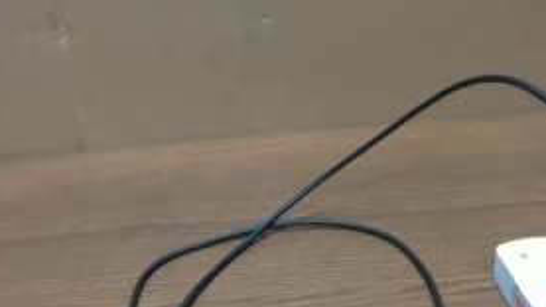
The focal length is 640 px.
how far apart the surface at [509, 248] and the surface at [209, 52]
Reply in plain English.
Close to 34.1 centimeters.
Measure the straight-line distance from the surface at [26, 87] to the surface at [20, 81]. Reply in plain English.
Just about 0.8 centimeters.
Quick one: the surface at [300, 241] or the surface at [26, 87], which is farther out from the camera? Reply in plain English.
The surface at [26, 87].
